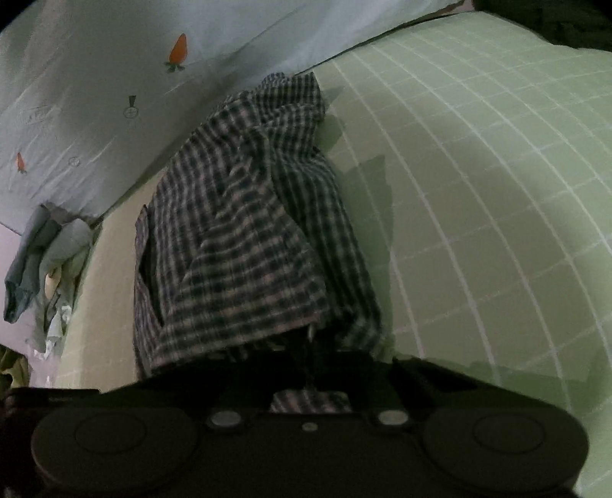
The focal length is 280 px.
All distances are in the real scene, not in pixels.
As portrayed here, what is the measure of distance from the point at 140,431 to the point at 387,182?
22.1 centimetres

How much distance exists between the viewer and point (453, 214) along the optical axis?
0.568 feet

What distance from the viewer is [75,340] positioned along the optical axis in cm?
41.3

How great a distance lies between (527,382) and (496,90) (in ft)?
0.85

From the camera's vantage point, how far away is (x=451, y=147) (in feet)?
0.65

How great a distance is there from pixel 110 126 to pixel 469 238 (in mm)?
554

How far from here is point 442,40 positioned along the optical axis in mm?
278

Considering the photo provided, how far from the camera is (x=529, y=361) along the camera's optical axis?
0.11 metres

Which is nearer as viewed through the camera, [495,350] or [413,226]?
[495,350]

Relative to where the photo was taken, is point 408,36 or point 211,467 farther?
point 408,36

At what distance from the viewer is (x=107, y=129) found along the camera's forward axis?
1.222 ft

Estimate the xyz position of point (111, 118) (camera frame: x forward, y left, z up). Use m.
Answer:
(0.355, 0.347, 0.256)

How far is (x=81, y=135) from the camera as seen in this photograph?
35.6cm

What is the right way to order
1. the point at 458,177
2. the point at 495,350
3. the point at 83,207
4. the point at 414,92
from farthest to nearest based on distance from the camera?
the point at 83,207
the point at 414,92
the point at 458,177
the point at 495,350

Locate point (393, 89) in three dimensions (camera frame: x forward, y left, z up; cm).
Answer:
(26.6, -9.3, 19.6)

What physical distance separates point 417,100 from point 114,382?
47.8 cm

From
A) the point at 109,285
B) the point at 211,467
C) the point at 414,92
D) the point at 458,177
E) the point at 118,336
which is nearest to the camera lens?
the point at 211,467

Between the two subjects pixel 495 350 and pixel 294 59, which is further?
pixel 294 59

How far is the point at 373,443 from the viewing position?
0.05 metres

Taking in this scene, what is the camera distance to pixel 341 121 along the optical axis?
28.1 cm

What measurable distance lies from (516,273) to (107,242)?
0.68 metres

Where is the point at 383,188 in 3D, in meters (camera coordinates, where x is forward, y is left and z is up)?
(0.215, -0.057, 0.061)

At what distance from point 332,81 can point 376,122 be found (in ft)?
0.47
